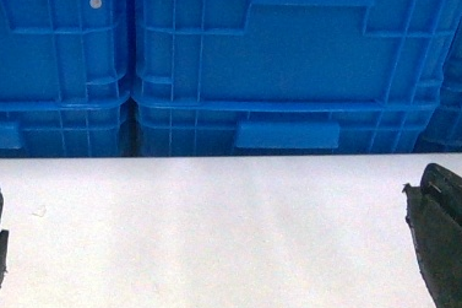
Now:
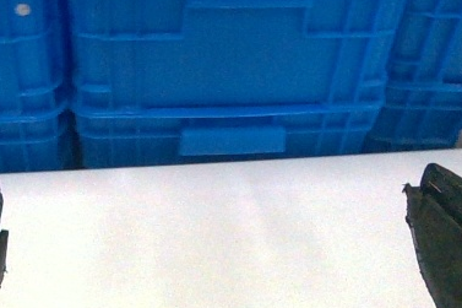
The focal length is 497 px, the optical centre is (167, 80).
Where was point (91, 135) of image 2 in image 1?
[151, 125]
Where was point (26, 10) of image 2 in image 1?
[98, 3]
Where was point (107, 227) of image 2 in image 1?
[168, 212]
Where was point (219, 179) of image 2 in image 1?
[275, 172]
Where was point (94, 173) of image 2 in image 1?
[154, 161]
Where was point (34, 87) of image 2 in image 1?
[101, 77]
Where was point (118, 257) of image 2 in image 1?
[179, 239]
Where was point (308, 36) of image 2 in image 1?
[367, 34]
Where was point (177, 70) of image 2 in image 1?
[237, 64]
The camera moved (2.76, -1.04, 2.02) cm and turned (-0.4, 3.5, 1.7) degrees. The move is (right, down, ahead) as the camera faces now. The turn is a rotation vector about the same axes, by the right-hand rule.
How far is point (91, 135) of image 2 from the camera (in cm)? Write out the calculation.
Same point in image 1: (151, 125)
Lens distortion: small
Corrected for the turn = (151, 125) rotated by (0.4, -3.5, -1.7) degrees = (122, 123)
Parallax in x = 122 - 91 = 31 px
Pixels from centre = 122 - 167 = -45 px
Depth = (focal length × move right - pixels from centre × move ahead) / parallax = (497 × 2.76 - (-45) × 2.02) / 31 = (1371.72 - (-90.9)) / 31 = 1462.62 / 31 = 47.2 cm
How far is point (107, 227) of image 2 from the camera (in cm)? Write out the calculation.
Same point in image 1: (168, 212)
Lens distortion: small
Corrected for the turn = (168, 212) rotated by (0.4, -3.5, -1.7) degrees = (142, 209)
Parallax in x = 142 - 107 = 35 px
Pixels from centre = 142 - 167 = -25 px
Depth = (focal length × move right - pixels from centre × move ahead) / parallax = (497 × 2.76 - (-25) × 2.02) / 35 = (1371.72 - (-50.5)) / 35 = 1422.22 / 35 = 40.6 cm
